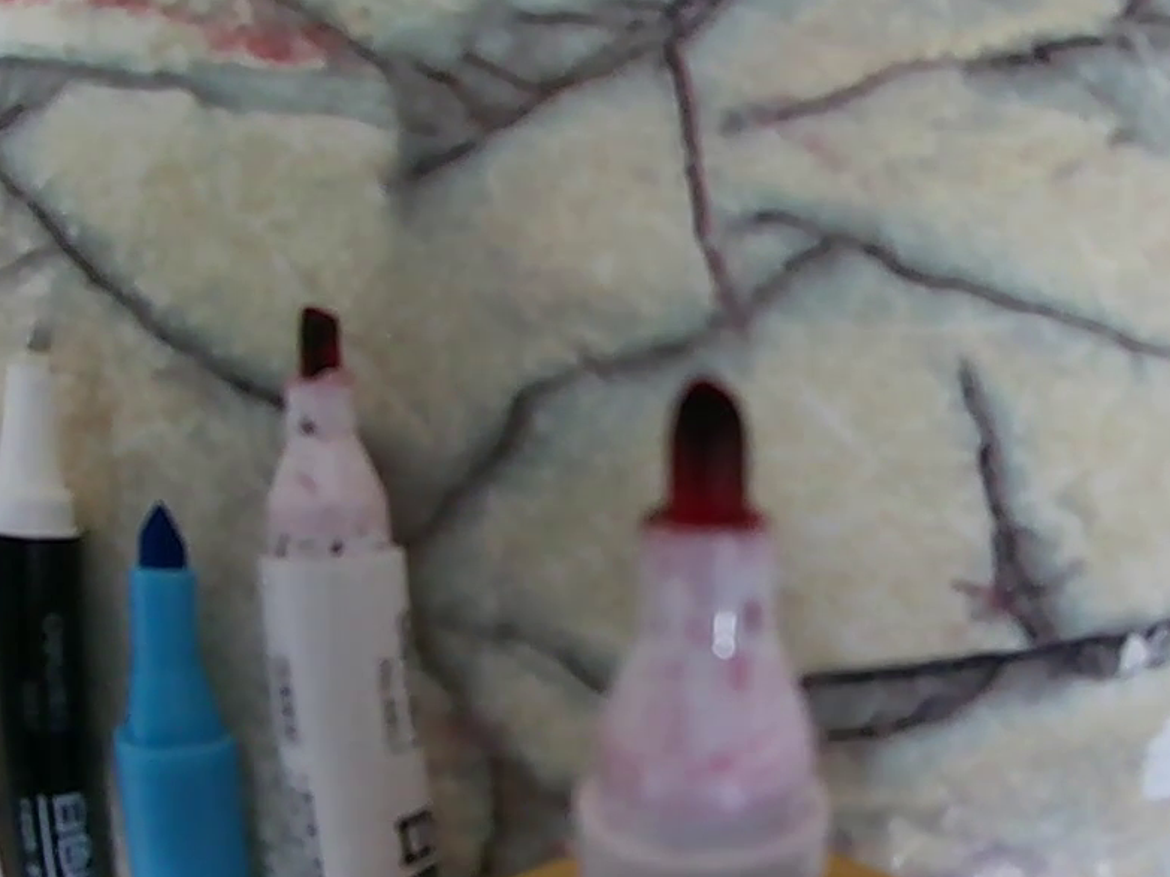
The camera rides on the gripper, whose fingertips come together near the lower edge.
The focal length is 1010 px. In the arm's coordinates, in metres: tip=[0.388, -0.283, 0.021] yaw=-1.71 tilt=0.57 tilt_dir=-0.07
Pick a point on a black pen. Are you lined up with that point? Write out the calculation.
Black pen: pixel (39, 732)
Going straight down, the gripper lands at: (642, 856)
Gap right in the picture ≈ -0.070 m
Gap up in the picture ≈ 0.007 m
Picture right, in the arm's axes = (cos(yaw), sin(yaw)) = (cos(-1.71), sin(-1.71)) = (-0.139, -0.990)
Picture up, in the arm's axes = (-sin(yaw), cos(yaw)) = (0.990, -0.139)
Move = gap right × picture right + gap up × picture up = -0.070 × (-0.139, -0.990) + 0.007 × (0.990, -0.139) = (0.017, 0.068) m
Goal = tip + move = (0.388, -0.283) + (0.017, 0.068) = (0.405, -0.215) m
Length of the move = √(0.017² + 0.068²) = 0.070 m
Lined up (within 0.02 m)? 0.070 ≥ 0.02, so no
